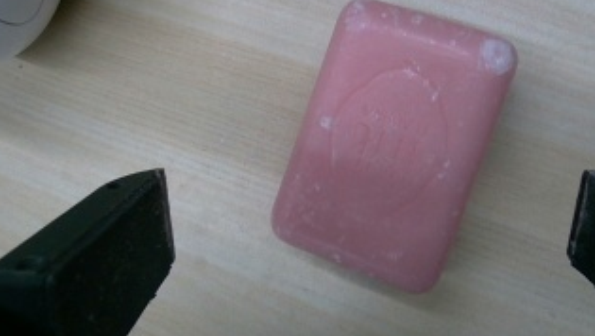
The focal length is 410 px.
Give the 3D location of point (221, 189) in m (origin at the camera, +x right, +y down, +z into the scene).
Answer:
(-0.029, 0.008, 0.162)

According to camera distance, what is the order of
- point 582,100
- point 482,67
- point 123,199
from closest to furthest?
point 123,199 → point 482,67 → point 582,100

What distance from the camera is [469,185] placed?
0.111 metres

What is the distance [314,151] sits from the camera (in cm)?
12.0

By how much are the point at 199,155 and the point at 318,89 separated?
0.211 feet

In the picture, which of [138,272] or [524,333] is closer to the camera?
[138,272]

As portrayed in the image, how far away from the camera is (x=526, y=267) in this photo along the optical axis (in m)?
0.133

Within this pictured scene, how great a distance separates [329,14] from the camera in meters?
0.148

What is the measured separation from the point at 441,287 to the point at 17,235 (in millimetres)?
177

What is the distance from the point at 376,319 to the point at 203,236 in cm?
7.3

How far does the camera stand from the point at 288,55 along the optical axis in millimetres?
153

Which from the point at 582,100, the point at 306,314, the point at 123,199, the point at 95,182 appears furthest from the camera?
the point at 95,182

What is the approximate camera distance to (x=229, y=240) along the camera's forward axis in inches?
6.37

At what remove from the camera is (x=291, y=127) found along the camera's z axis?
0.154m

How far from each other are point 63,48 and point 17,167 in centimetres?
5.5

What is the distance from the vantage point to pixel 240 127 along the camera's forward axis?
0.159m

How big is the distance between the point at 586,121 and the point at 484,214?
0.045 metres

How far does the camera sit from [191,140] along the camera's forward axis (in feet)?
0.540

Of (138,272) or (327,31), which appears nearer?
(138,272)

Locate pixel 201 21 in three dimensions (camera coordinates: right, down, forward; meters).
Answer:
(-0.037, -0.057, 0.162)

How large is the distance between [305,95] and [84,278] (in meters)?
0.103

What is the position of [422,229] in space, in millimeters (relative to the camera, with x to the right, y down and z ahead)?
(35, 17, 113)

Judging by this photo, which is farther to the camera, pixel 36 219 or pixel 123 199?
pixel 36 219
